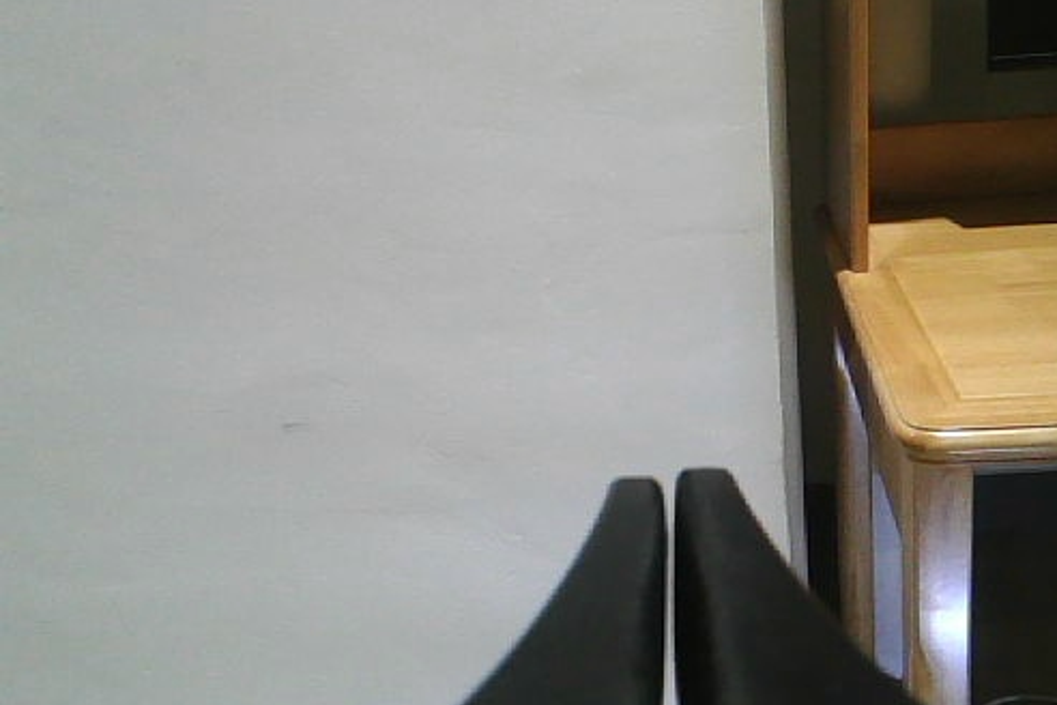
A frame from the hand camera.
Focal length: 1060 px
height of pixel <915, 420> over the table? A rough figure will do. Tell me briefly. Measured up from the table, pixel <915, 420> is at 0 cm.
